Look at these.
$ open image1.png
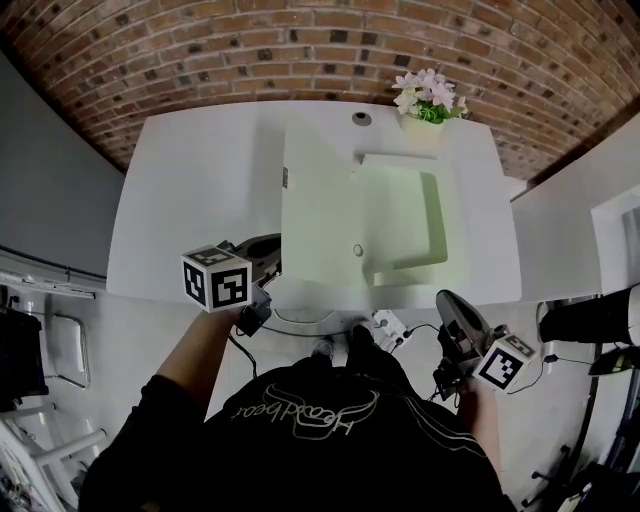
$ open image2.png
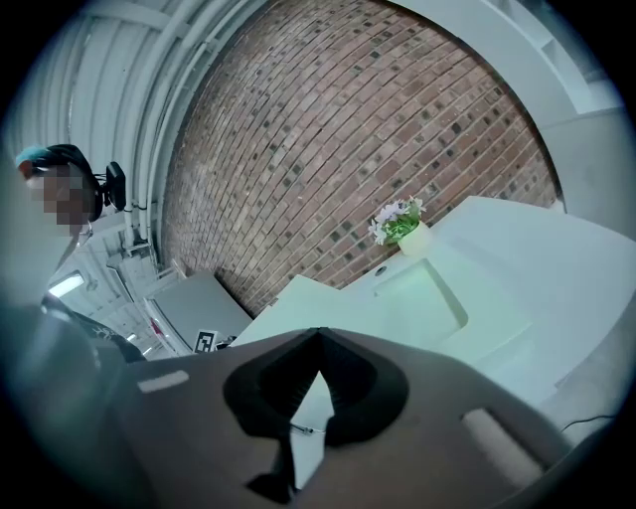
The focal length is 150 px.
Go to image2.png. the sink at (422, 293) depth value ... 31.9 cm
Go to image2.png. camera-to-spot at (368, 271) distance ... 71.2 cm
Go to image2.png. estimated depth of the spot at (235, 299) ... 122.2 cm
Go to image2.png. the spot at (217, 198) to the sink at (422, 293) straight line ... 117.9 cm
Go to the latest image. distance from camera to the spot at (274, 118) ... 57.3 cm
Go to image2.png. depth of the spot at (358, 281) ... 68.4 cm
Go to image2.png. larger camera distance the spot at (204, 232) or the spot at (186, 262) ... The spot at (186, 262)
